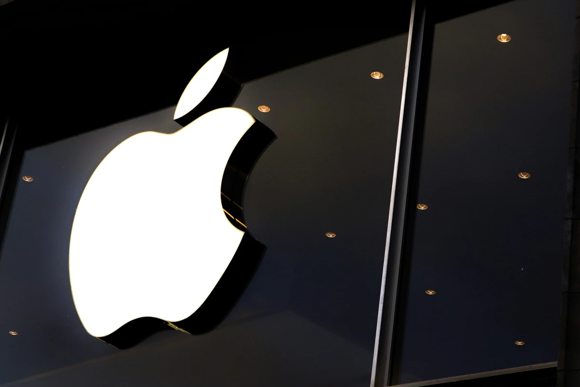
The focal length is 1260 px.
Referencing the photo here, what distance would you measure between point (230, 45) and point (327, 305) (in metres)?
3.03

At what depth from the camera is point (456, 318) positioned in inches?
332

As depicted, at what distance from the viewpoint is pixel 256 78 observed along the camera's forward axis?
10.8m

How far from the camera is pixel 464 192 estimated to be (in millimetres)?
8867

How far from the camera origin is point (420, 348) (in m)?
8.49

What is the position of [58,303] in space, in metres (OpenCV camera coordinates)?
(-2.02, 0.96, 11.05)

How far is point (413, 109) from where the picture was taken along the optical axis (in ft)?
31.0

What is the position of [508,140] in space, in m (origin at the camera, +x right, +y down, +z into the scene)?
(1.54, -0.38, 8.90)

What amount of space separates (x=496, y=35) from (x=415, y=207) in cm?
146

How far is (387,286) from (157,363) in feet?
7.17

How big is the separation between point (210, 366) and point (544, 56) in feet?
11.1

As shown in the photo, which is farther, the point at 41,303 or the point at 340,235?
the point at 41,303

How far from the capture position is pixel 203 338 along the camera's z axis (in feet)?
32.0

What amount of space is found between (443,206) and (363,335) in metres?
1.06

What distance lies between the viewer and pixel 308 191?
31.9ft

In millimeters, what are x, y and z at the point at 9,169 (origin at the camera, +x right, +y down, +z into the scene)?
(-2737, -233, 12332)

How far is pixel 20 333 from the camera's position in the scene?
36.6 feet

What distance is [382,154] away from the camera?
9526 mm

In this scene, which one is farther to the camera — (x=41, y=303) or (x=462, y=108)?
(x=41, y=303)

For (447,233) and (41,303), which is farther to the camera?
(41,303)

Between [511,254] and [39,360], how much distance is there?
4475 mm
